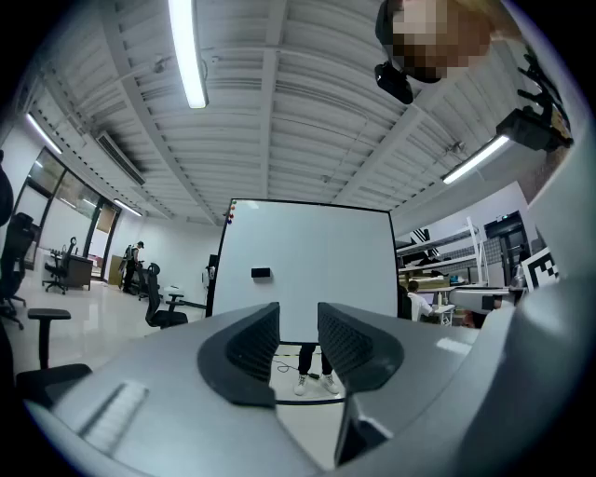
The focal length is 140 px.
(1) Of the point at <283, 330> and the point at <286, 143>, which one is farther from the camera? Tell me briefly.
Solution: It's the point at <286, 143>.
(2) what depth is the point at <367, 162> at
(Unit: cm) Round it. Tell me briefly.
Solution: 190 cm or so.
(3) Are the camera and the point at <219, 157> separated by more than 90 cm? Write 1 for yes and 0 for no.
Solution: 1
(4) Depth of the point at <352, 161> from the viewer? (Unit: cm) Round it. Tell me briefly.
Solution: Approximately 198 cm.
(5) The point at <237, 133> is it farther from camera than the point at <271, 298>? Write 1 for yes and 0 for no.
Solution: 1
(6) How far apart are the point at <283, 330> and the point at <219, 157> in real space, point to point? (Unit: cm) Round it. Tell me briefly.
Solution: It's about 258 cm.
